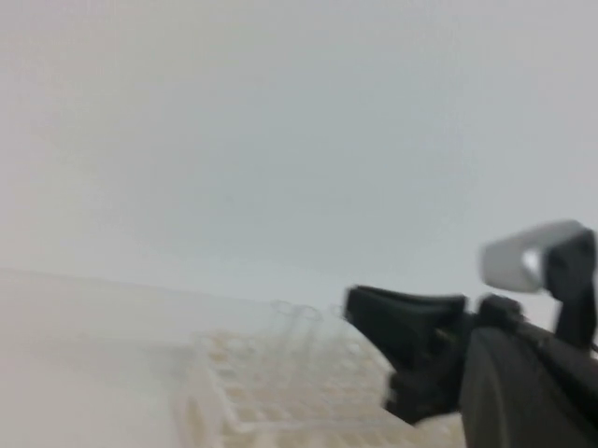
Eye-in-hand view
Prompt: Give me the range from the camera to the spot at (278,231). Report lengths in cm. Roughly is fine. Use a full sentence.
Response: From the viewpoint of this photo, the spot at (278,231) is 65 centimetres away.

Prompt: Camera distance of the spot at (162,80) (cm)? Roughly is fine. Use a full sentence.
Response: The range from the camera to the spot at (162,80) is 55 centimetres.

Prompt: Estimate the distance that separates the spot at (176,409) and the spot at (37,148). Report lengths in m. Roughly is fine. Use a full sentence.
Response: The direct distance between the spot at (176,409) and the spot at (37,148) works out to 0.28 metres.

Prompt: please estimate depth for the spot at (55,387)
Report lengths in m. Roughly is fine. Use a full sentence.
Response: In camera coordinates, the spot at (55,387) has a depth of 0.46 metres.

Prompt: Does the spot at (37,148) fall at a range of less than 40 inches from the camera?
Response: Yes

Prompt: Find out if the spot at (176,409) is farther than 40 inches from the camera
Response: No

